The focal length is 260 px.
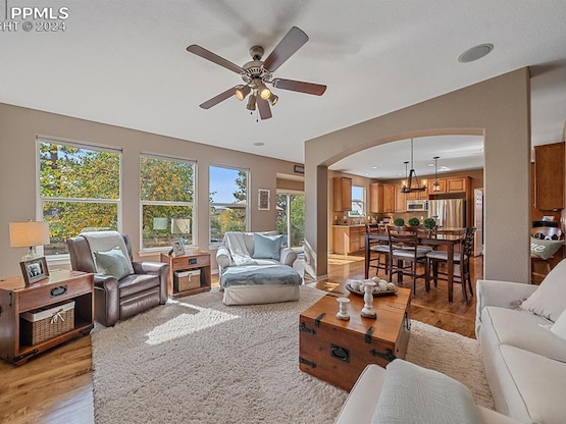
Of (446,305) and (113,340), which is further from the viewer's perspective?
(446,305)

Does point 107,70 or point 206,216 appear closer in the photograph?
point 107,70

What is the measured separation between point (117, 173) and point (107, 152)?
342 millimetres

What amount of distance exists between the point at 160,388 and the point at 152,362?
357mm

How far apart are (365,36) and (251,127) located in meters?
2.38

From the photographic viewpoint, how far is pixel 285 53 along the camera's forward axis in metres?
1.84

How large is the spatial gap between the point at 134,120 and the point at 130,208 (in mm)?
1337

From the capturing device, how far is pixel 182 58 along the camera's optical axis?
2273 millimetres

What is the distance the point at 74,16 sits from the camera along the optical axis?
175 cm

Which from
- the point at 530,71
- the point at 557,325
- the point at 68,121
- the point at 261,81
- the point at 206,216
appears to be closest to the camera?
the point at 557,325

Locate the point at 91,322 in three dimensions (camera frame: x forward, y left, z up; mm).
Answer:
(2485, 1891, -1087)

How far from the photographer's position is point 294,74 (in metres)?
2.60

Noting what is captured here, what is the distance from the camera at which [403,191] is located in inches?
251

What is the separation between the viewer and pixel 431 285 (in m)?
4.44

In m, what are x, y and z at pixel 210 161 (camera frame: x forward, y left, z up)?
(5.09, 1.43, 0.99)

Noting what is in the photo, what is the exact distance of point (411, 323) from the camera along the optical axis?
115 inches

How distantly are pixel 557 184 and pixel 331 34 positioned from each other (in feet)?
14.8

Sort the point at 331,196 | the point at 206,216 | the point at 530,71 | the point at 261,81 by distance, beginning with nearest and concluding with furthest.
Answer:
the point at 261,81 → the point at 530,71 → the point at 206,216 → the point at 331,196

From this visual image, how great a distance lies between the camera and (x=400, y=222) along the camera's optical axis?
497 cm

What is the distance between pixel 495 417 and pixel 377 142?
3499mm

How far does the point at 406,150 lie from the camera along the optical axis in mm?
5524

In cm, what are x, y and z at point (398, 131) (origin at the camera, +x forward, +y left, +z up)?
(353, -147, 104)

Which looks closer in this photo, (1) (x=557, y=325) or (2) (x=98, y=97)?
(1) (x=557, y=325)
